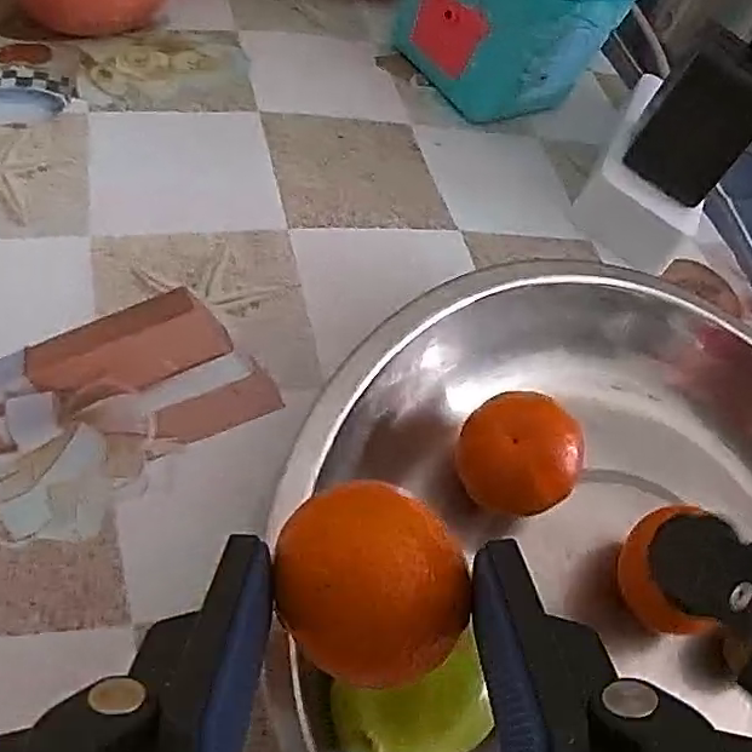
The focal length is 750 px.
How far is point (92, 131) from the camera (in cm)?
25.0
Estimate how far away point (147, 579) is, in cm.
17.9
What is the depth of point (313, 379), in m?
0.224
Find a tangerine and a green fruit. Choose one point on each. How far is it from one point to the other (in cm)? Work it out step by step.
Tangerine: at (373, 581), depth ≈ 11.1 cm
Green fruit: at (426, 724), depth ≈ 14.9 cm
Difference in the image plane ≈ 4.7 cm
Depth difference = 14.9 − 11.1 = 3.8 cm
Total distance = √(difference in the image plane² + depth difference²) = √(4.7² + 3.8²) = 6.0 cm
